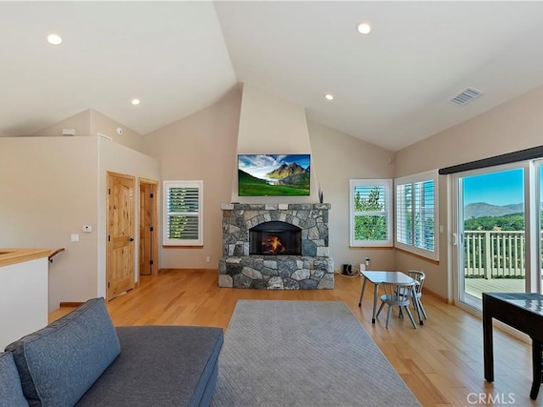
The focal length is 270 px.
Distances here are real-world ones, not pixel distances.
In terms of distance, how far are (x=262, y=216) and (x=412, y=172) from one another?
120 inches

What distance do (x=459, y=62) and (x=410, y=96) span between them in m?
0.94

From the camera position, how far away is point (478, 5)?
2.30 m

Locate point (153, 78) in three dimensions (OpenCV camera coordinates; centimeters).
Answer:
(-192, -202, 435)

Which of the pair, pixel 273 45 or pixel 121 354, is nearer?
pixel 121 354

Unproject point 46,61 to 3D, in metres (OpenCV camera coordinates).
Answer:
(-2.76, -1.74, 3.26)

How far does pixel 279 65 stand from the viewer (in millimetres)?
4275

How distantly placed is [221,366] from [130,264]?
3252mm

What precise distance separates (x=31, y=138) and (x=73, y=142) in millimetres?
624

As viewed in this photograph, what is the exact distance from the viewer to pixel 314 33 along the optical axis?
321cm

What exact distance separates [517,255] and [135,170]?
5.99m

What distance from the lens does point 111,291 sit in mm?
4351

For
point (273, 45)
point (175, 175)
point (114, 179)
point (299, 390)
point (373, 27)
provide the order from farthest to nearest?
point (175, 175)
point (114, 179)
point (273, 45)
point (373, 27)
point (299, 390)

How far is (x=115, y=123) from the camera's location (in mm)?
5138

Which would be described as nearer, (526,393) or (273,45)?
(526,393)

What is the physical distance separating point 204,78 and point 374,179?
4.18 meters

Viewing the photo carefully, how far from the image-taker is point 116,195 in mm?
4581

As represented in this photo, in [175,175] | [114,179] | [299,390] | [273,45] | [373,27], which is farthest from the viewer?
[175,175]

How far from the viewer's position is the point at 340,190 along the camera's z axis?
6.32 m

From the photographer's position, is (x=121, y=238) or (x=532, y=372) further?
(x=121, y=238)

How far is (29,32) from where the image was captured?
2.84 metres

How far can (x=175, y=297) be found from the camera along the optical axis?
4453 mm

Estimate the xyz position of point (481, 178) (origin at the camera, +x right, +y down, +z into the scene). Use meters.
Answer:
(2.87, -0.34, 3.82)
